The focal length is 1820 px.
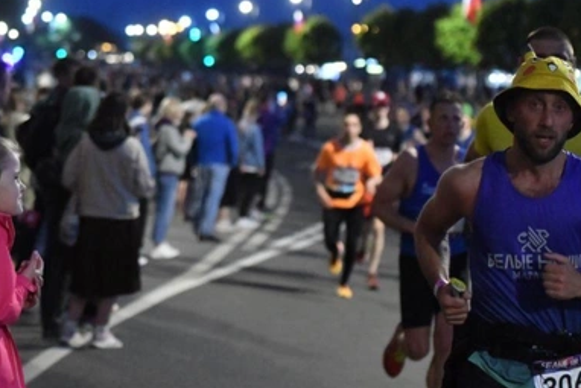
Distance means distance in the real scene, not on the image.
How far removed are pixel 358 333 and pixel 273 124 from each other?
14.3 metres

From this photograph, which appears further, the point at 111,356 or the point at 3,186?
the point at 111,356

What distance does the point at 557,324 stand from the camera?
5.27 metres

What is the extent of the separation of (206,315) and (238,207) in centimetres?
1118

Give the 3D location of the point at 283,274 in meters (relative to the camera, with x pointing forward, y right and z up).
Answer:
(16.92, -0.06, -0.75)

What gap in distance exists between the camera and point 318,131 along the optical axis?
7097cm

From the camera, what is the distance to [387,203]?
30.7 ft

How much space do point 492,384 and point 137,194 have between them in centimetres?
644

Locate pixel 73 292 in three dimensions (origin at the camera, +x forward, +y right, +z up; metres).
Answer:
(11.44, -1.37, -0.62)

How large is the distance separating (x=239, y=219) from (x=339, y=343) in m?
11.6

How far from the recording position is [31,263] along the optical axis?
5.50 m

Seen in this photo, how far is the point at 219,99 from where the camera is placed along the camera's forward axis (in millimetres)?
20529

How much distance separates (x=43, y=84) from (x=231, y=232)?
13.1 feet

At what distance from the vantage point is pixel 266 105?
26.9 meters

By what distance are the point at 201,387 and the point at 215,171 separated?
33.8 feet

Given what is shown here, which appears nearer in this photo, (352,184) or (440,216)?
(440,216)

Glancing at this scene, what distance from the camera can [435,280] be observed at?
555 cm

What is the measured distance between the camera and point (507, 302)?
5.26 meters

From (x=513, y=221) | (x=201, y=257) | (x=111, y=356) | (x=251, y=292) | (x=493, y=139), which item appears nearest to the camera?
(x=513, y=221)

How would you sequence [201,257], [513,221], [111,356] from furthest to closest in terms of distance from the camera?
[201,257], [111,356], [513,221]

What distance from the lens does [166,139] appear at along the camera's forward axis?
19.2m

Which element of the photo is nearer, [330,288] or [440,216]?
[440,216]

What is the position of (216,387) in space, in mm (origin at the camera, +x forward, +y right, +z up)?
(10073, -408, -1068)
